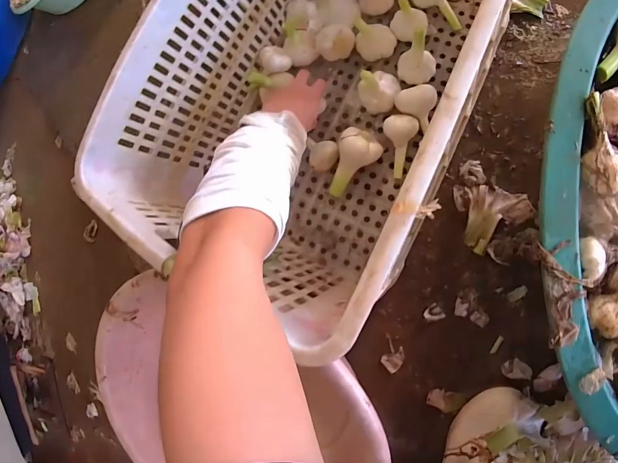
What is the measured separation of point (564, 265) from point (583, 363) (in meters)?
0.10

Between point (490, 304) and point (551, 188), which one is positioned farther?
point (490, 304)

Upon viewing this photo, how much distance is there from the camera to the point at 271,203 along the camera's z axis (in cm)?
27.0

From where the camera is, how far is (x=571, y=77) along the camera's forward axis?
0.873ft

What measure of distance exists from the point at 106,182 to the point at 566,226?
0.48 metres

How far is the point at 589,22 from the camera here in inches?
10.01

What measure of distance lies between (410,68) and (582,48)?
25.5 cm

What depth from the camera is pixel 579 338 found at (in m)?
0.27

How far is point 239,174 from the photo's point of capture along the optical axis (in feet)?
0.88

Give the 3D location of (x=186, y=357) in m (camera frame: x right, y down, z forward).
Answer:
(-0.064, 0.066, 0.179)

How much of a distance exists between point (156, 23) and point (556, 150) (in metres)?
0.44

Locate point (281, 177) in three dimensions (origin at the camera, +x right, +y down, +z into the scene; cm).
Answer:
(-2.3, -4.4, 30.4)

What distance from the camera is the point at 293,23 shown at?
0.51 metres

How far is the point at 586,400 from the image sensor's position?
269mm

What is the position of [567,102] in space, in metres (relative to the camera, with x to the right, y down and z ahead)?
(0.235, -0.112, 0.268)

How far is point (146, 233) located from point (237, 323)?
19.6 cm

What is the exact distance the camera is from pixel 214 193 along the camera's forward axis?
0.27m

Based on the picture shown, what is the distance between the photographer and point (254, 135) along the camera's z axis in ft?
1.03

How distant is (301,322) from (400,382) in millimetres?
295
